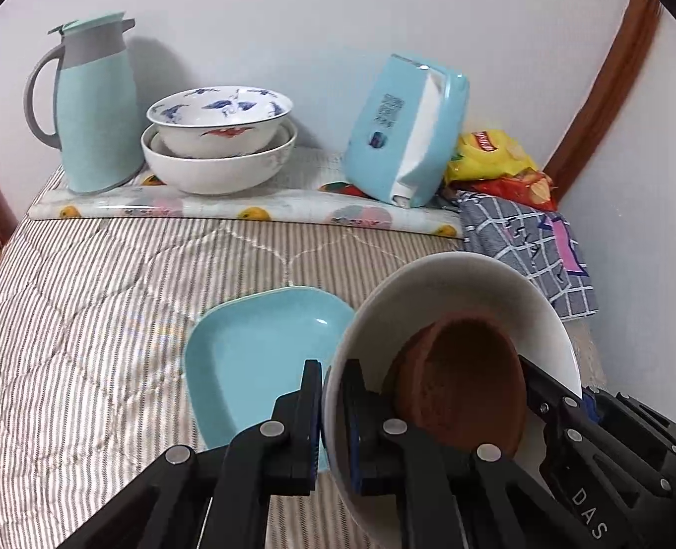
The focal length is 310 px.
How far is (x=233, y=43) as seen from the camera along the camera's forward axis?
1.051 ft

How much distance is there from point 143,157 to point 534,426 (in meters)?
0.511

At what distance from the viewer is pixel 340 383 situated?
0.304 feet

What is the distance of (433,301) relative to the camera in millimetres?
132

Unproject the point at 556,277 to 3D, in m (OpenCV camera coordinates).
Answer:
(0.336, 0.000, 0.381)

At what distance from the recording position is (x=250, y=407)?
207 mm

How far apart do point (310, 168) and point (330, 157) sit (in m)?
0.054

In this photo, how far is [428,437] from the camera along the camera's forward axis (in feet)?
0.235

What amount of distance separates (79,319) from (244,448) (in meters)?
0.270

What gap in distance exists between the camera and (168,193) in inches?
12.31

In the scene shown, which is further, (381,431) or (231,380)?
(231,380)

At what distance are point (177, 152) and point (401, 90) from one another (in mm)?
267

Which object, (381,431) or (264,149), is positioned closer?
(381,431)

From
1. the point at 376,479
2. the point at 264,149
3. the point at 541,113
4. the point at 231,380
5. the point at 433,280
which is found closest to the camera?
the point at 376,479

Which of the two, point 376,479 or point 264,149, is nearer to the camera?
point 376,479

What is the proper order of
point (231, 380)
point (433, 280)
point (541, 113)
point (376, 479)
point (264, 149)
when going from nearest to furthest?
point (376, 479)
point (433, 280)
point (231, 380)
point (264, 149)
point (541, 113)

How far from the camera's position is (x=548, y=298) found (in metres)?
0.358

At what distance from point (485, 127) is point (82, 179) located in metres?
0.666

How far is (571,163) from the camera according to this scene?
1.651ft

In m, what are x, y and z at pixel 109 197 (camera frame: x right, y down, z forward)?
(-0.276, -0.099, 0.287)

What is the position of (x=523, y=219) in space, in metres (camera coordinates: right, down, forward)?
(0.268, -0.082, 0.378)

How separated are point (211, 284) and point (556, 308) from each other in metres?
0.469

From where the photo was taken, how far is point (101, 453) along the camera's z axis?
155 mm
